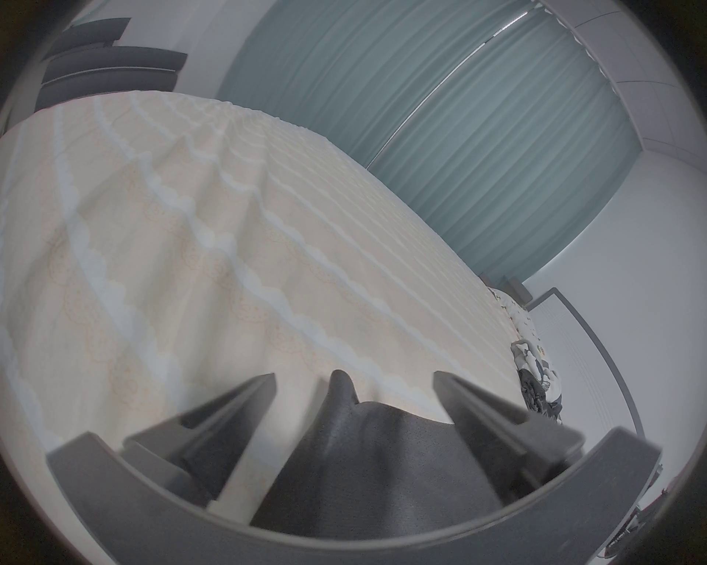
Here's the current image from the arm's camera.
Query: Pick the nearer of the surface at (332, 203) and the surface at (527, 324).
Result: surface at (332, 203)
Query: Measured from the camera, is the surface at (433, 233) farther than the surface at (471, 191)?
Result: no
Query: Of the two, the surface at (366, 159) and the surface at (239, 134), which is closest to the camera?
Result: surface at (239, 134)
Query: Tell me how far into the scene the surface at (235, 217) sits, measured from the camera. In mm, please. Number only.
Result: 138
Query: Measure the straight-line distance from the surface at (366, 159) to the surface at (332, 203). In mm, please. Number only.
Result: 1236
